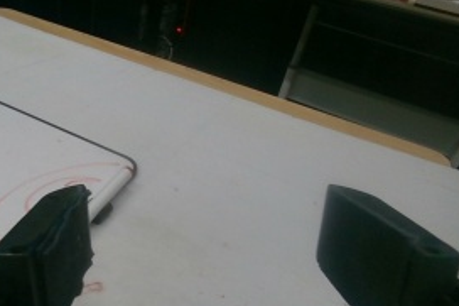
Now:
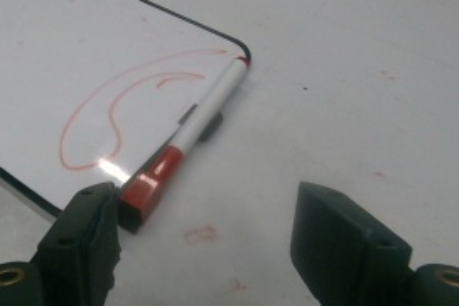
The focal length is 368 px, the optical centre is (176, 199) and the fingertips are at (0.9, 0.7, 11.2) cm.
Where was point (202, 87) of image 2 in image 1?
[99, 187]
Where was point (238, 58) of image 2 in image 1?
[126, 167]
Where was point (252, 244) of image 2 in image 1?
[130, 293]
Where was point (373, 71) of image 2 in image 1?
[224, 179]
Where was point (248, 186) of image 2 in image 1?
[130, 254]
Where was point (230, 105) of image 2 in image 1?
[119, 199]
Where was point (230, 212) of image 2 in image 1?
[115, 272]
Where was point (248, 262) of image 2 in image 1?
out of view
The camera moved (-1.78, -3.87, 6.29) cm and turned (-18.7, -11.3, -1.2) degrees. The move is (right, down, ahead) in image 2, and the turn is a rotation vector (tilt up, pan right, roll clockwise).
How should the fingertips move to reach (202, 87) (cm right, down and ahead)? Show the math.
Match in image 1: (99, 187)
Lens distortion: small
Corrected for the turn = (99, 187) rotated by (18.7, 11.3, 1.2) degrees = (172, 61)
Parallax in x = 172 - 202 = -30 px
Pixels from centre = 172 - 176 = -4 px
Depth = (focal length × move right - pixels from centre × move ahead) / parallax = (368 × (-1.78) - (-4) × 6.29) / (-30) = (-655.04 - (-25.16)) / (-30) = -629.88 / (-30) = 21.0 cm
Right of the camera = (x - centre x) × depth / focal length = (202 - 176) × 21.0 / 368 = 1.5 cm
Down from the camera = (y - centre y) × depth / focal length = (87 - 199) × 21.0 / 368 = -6.4 cm
Offset = (right, down, depth) - fingertips = (1.5, -6.4, 21.0) - (0.9, 0.7, 11.2) = (0.6, -7.1, 9.8) cm
Between the fingers? no
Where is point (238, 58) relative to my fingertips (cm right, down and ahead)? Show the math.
Match in image 1: (126, 167)
Lens distortion: small
Corrected for the turn = (126, 167) rotated by (18.7, 11.3, 1.2) degrees = (200, 38)
Parallax in x = 200 - 238 = -38 px
Pixels from centre = 200 - 176 = 24 px
Depth = (focal length × move right - pixels from centre × move ahead) / parallax = (368 × (-1.78) - 24 × 6.29) / (-38) = (-655.04 - 150.96) / (-38) = -806 / (-38) = 21.2 cm
Right of the camera = (x - centre x) × depth / focal length = (238 - 176) × 21.2 / 368 = 3.6 cm
Down from the camera = (y - centre y) × depth / focal length = (58 - 199) × 21.2 / 368 = -8.1 cm
Offset = (right, down, depth) - fingertips = (3.6, -8.1, 21.2) - (0.9, 0.7, 11.2) = (2.7, -8.8, 10.0) cm
Between the fingers? no
